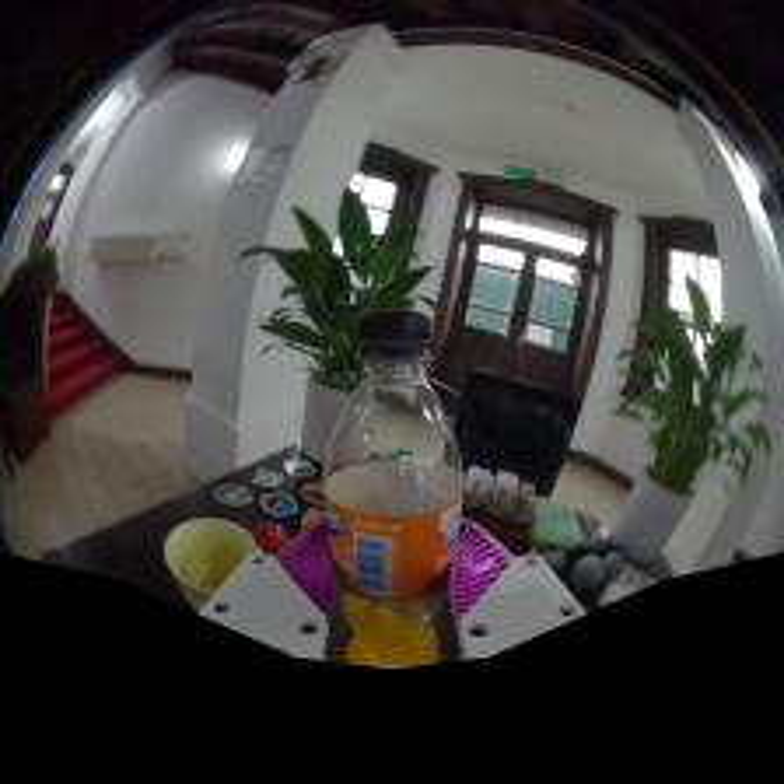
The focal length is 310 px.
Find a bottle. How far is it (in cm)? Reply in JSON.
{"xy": [393, 470], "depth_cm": 9.3}
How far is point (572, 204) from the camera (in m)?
2.501
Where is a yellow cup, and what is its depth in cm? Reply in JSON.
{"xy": [201, 554], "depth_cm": 21.2}
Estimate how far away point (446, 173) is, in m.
2.955
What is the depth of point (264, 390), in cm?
130.0
